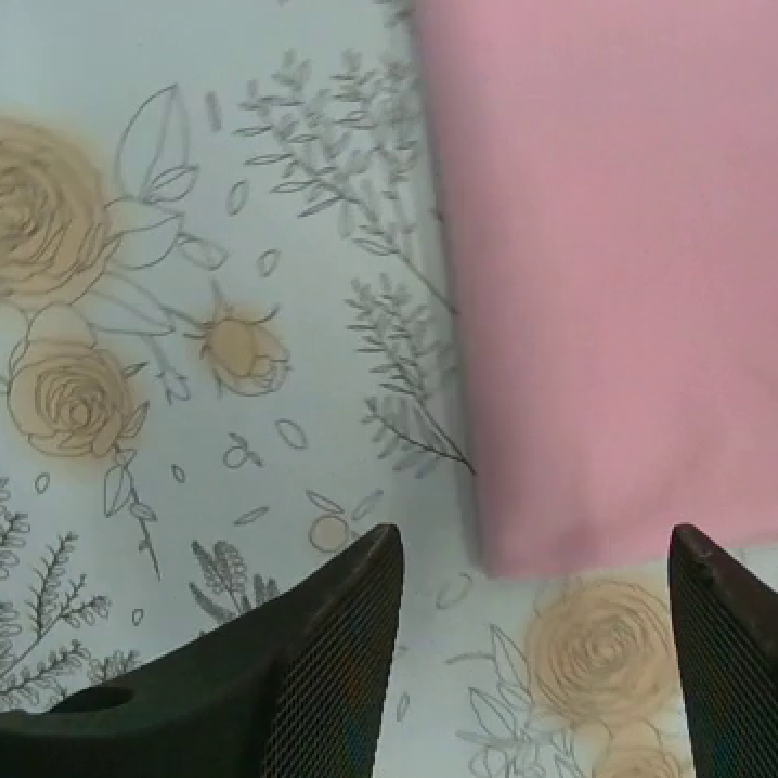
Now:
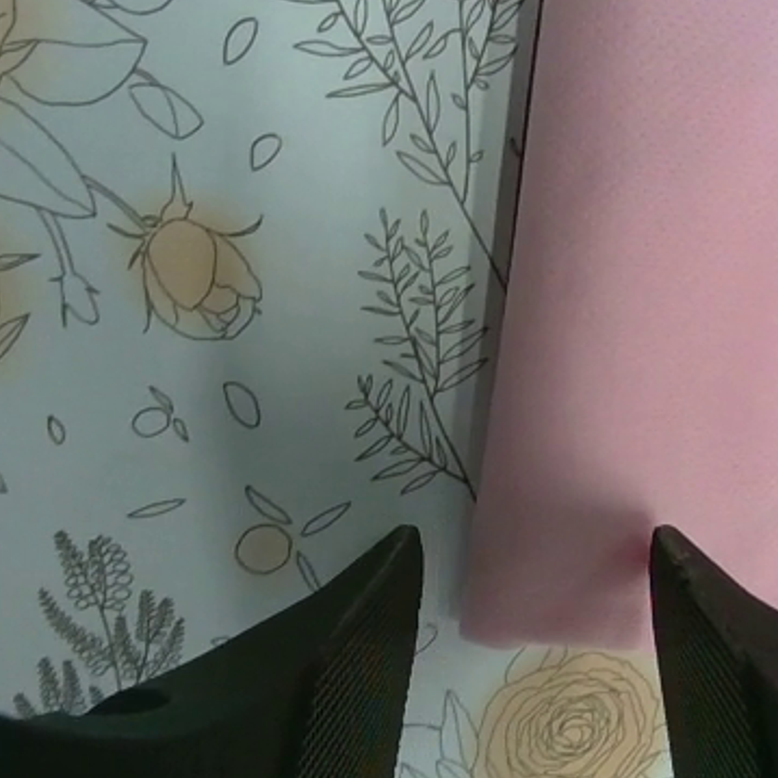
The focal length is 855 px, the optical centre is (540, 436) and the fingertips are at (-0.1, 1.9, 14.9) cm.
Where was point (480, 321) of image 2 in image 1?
[444, 341]
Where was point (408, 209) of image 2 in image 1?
[372, 275]
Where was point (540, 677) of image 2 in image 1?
[565, 606]
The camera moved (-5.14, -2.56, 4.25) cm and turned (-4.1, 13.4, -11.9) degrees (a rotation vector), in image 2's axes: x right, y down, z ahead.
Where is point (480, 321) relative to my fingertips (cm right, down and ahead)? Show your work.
Same point in image 1: (444, 341)
Lens distortion: small
Corrected for the turn = (444, 341) rotated by (4.1, -13.4, 11.9) degrees = (261, 231)
Shift in x = 261 - 480 = -219 px
Pixels from centre = 261 - 540 = -279 px
Depth = (focal length · move right - pixels from centre · move ahead) / shift = (855 · (-5.14) - (-279) · 4.25) / (-219) = (-4394.7 - (-1185.75)) / (-219) = -3208.95 / (-219) = 14.7 cm
Right of the camera = (x - centre x) · depth / focal length = (480 - 540) · 14.7 / 855 = -1.0 cm
Down from the camera = (y - centre y) · depth / focal length = (321 - 436) · 14.7 / 855 = -2.0 cm
Offset = (right, down, depth) - fingertips = (-1.0, -2.0, 14.7) - (-0.1, 1.9, 14.9) = (-0.9, -3.9, -0.2) cm
Would the fingertips close on that exact spot? no
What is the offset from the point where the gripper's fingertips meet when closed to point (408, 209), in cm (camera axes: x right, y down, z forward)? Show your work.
Same point in image 1: (372, 275)
Lens distortion: small
Corrected for the turn = (372, 275) rotated by (4.1, -13.4, 11.9) degrees = (195, 140)
Shift in x = 195 - 408 = -213 px
Pixels from centre = 195 - 540 = -345 px
Depth = (focal length · move right - pixels from centre · move ahead) / shift = (855 · (-5.14) - (-345) · 4.25) / (-213) = (-4394.7 - (-1466.25)) / (-213) = -2928.45 / (-213) = 13.7 cm
Right of the camera = (x - centre x) · depth / focal length = (408 - 540) · 13.7 / 855 = -2.1 cm
Down from the camera = (y - centre y) · depth / focal length = (209 - 436) · 13.7 / 855 = -3.6 cm
Offset = (right, down, depth) - fingertips = (-2.1, -3.6, 13.7) - (-0.1, 1.9, 14.9) = (-2.0, -5.5, -1.2) cm
Would the fingertips close on that exact spot? no
